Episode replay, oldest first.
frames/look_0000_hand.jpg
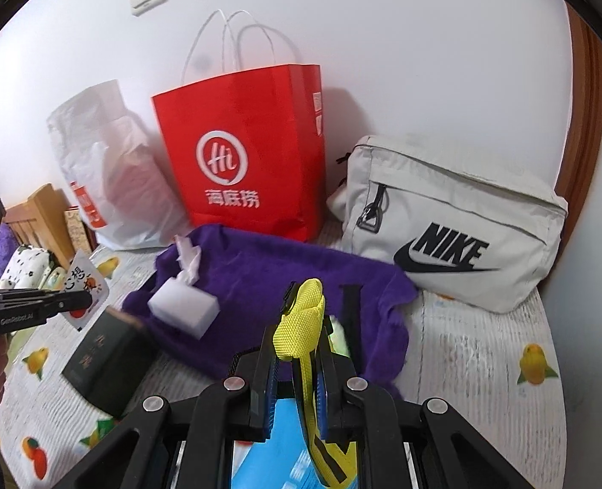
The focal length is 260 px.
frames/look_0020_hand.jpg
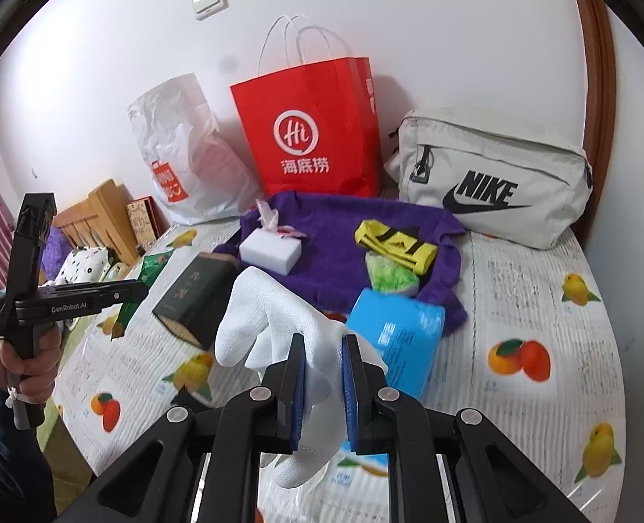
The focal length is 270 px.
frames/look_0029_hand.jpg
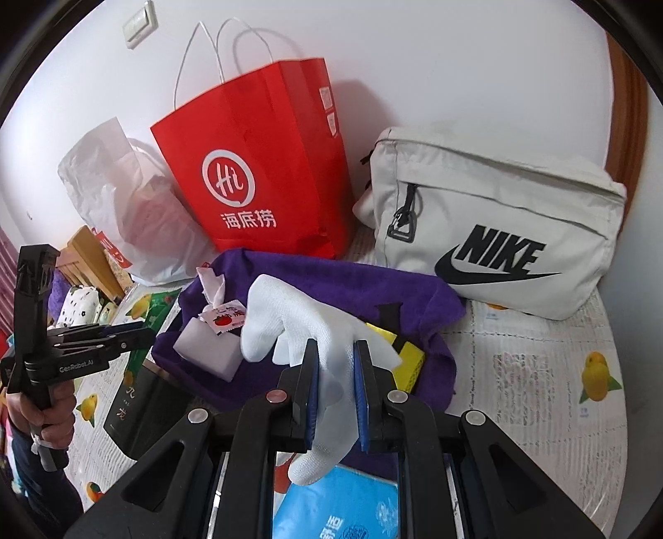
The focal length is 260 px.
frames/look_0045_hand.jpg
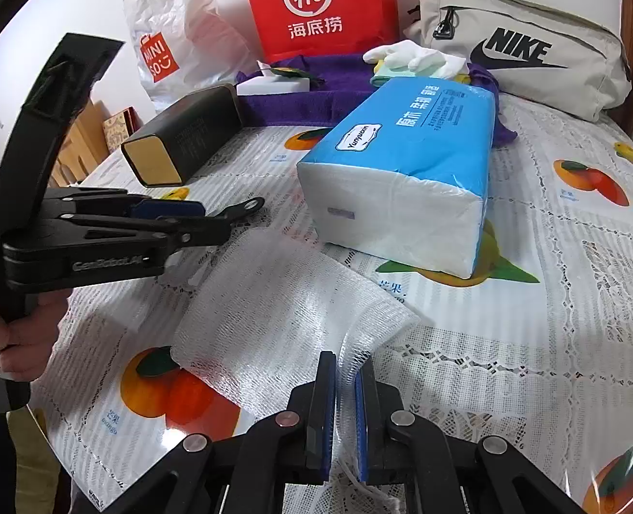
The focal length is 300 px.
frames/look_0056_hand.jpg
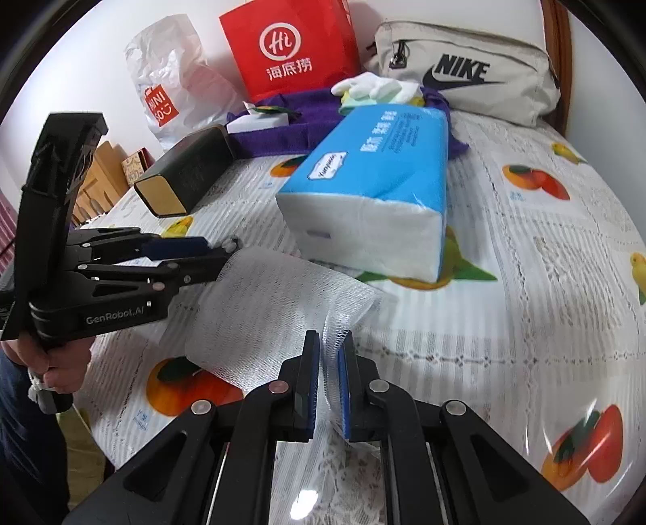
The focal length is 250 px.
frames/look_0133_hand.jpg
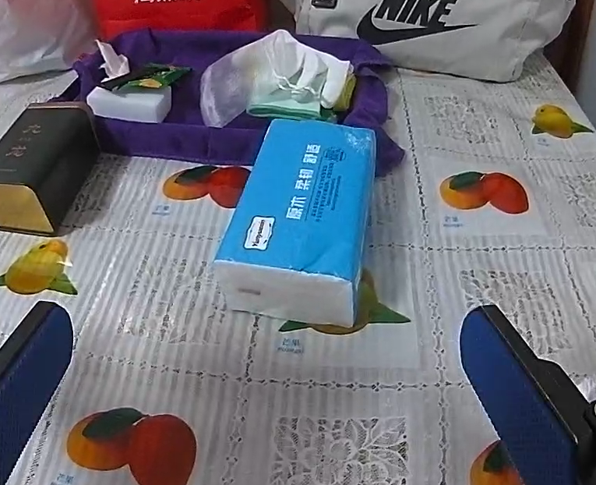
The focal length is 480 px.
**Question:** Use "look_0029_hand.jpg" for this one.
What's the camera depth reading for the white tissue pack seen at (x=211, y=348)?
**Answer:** 10.1 inches

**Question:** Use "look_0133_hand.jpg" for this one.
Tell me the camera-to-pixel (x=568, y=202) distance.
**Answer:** 15.5 inches

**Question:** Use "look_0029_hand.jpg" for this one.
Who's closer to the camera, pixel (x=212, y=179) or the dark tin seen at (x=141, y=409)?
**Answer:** The dark tin seen at (x=141, y=409)

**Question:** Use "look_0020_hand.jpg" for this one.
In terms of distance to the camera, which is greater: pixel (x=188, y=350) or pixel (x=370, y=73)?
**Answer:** Pixel (x=370, y=73)

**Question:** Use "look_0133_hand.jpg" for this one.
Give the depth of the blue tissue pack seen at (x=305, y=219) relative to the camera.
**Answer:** 12.2 inches

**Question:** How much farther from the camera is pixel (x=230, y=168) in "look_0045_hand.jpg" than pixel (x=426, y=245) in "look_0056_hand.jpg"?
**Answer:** 6.0 inches

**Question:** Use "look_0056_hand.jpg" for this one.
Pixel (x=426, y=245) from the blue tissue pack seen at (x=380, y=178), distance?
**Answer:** 1.6 inches

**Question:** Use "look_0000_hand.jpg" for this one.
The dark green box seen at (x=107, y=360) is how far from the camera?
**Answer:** 8.1 inches

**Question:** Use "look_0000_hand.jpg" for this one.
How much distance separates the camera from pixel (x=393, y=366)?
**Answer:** 8.9 inches

